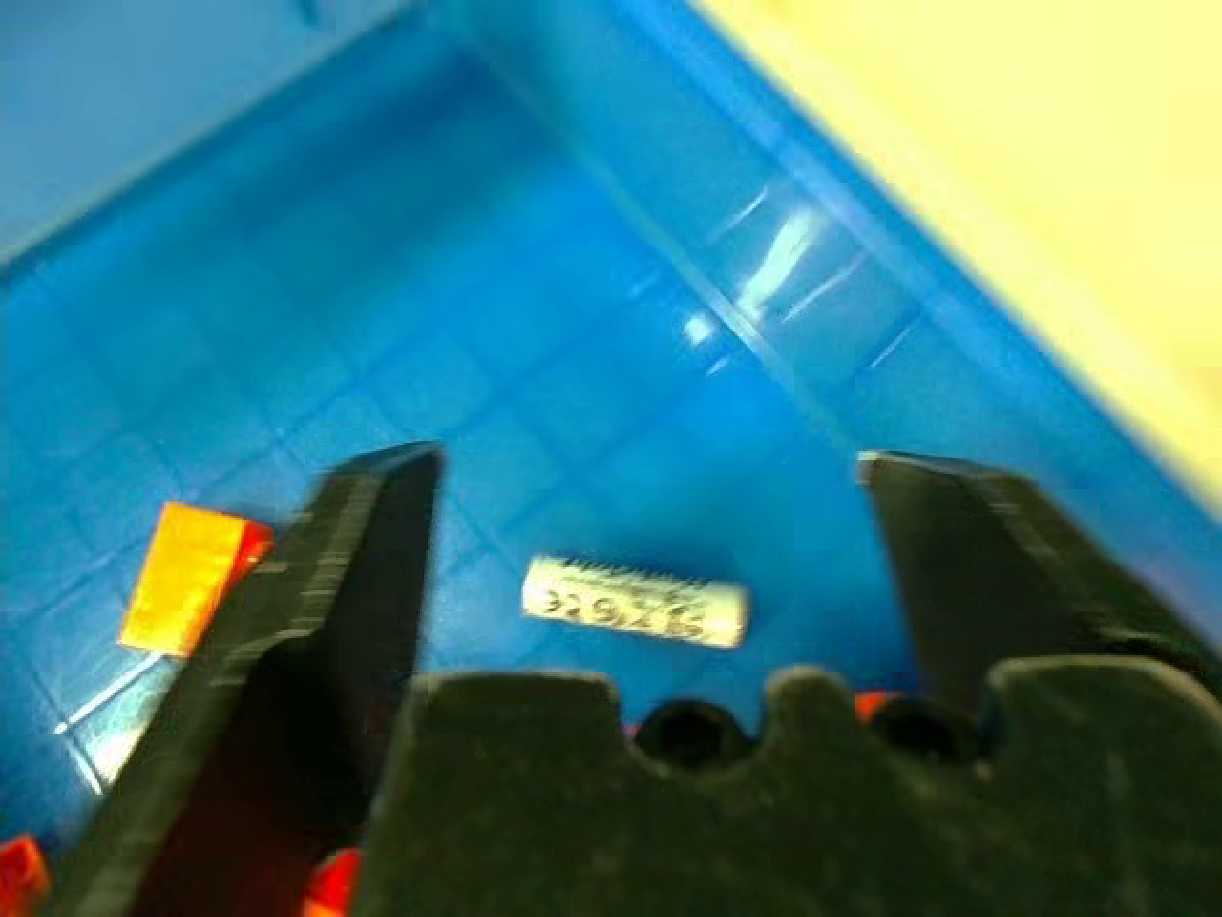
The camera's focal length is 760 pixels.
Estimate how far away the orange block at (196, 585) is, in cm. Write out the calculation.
Real size ≈ 3.0 cm
Opposite edges: (173, 653), (221, 514)
Apparent size = √((221 − 173)² + (653 − 514)²) = 147 px
Depth = focal length × real size / apparent size = 760 × 3.0 / 147 = 15.5 cm
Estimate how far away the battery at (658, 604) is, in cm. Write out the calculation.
Real size ≈ 4.9 cm
Opposite edges: (524, 582), (746, 619)
Apparent size = √((746 − 524)² + (619 − 582)²) = 225 px
Depth = focal length × real size / apparent size = 760 × 4.9 / 225 = 16.6 cm
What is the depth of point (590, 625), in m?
0.168
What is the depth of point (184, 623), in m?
0.157
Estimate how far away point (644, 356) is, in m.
0.188
